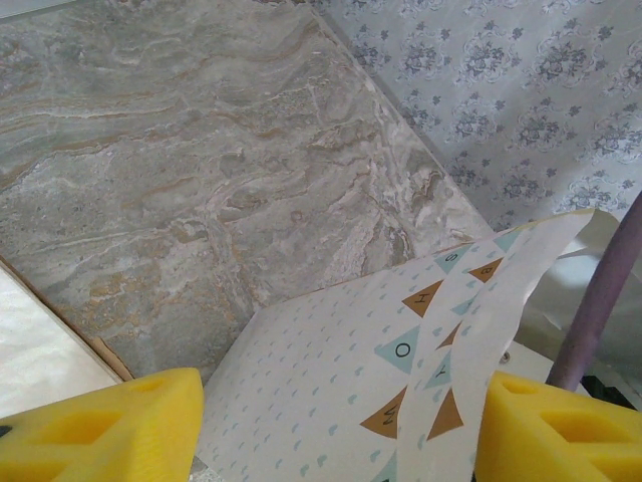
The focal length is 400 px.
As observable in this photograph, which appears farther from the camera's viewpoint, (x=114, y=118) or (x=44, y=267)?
(x=114, y=118)

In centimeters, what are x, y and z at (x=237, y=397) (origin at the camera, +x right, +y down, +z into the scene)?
(-4.9, 8.6, 21.7)

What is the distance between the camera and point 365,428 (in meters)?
0.113

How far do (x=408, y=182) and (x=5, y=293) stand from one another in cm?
40.6

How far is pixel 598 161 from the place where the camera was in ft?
1.603

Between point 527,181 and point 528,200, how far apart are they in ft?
0.104

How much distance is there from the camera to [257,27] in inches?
17.42

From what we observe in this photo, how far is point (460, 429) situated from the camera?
3.21 inches

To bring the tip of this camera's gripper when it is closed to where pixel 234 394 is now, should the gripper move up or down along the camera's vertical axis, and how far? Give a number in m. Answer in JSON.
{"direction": "down", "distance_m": 0.052}

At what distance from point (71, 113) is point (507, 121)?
1.629 feet

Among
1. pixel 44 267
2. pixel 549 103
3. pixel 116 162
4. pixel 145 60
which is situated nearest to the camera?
pixel 44 267

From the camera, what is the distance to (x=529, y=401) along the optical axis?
0.235 feet

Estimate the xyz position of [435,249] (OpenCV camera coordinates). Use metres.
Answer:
(0.133, 0.010, 0.478)

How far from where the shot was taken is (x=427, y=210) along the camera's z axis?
49.3 centimetres

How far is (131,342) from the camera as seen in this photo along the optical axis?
28.1 cm

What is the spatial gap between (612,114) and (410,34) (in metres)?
0.266

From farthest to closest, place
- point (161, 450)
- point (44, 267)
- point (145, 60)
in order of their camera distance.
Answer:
point (145, 60), point (44, 267), point (161, 450)

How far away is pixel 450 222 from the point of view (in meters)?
0.510

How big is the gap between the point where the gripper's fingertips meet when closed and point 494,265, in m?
0.062

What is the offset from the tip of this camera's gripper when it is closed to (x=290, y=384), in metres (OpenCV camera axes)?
(-0.017, 0.029, 0.084)

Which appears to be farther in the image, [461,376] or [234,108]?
[234,108]

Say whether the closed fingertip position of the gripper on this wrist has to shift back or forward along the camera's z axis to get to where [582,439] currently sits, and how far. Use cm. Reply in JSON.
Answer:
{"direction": "back", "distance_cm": 2.3}

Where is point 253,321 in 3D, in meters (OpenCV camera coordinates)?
(-0.058, 0.064, 0.313)

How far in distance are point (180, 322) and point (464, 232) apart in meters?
0.373

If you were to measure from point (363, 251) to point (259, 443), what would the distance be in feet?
0.908

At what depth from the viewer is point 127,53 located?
1.149ft

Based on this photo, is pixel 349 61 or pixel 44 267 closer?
pixel 44 267
